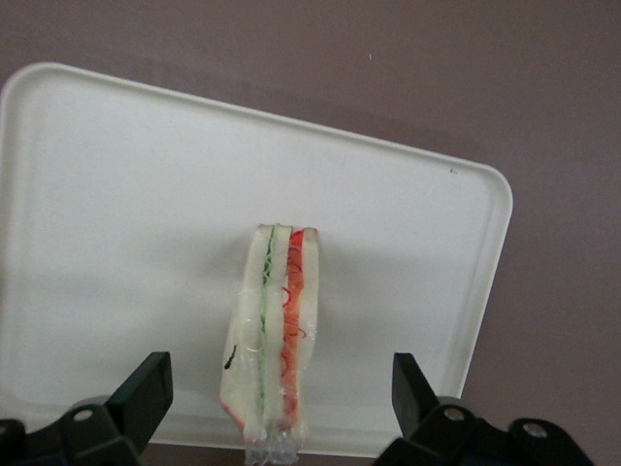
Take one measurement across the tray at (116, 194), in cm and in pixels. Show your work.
Real size ≈ 27.2 cm
Edges: (187, 444), (265, 114)
Size in the image = √((265 − 187)² + (444 − 114)²) = 339 px
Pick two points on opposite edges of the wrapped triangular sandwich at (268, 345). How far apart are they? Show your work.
Real size ≈ 5.7 cm
Edges: (226, 341), (312, 350)
Size in the image = √((312 − 226)² + (350 − 341)²) = 86 px
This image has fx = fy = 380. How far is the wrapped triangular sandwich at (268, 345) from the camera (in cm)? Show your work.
Distance = focal length × real size / size in the image = 380 × 5.7 / 86 = 25.2 cm
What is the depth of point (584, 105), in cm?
31.8
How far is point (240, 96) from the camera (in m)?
0.274
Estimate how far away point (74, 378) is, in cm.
28.7
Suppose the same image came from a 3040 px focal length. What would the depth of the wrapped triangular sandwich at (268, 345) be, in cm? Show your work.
Distance = focal length × real size / size in the image = 3040 × 5.7 / 86 = 201.5 cm
